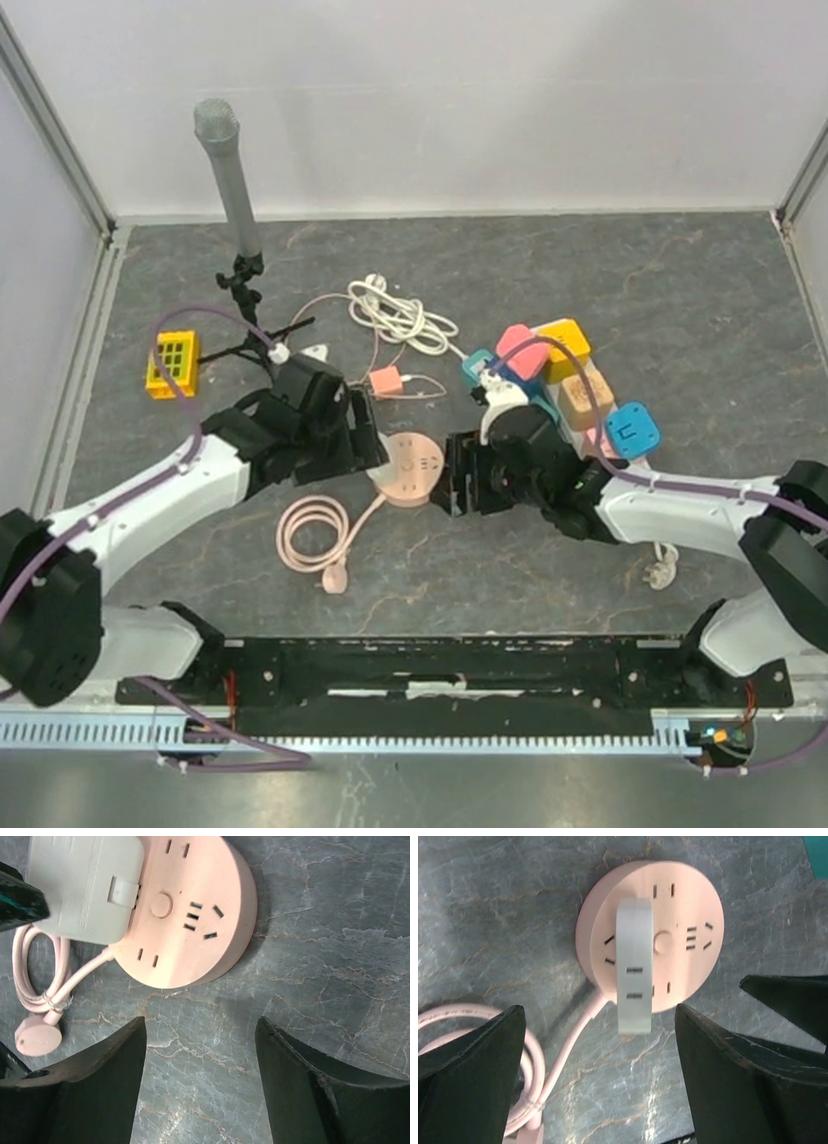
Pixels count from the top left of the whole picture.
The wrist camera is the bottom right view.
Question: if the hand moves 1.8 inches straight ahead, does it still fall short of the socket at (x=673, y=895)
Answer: Yes

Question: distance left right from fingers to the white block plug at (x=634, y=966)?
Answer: 0.016 meters to the right.

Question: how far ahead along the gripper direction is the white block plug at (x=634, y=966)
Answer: 0.010 meters from the fingertips.

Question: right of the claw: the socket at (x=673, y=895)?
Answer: Yes

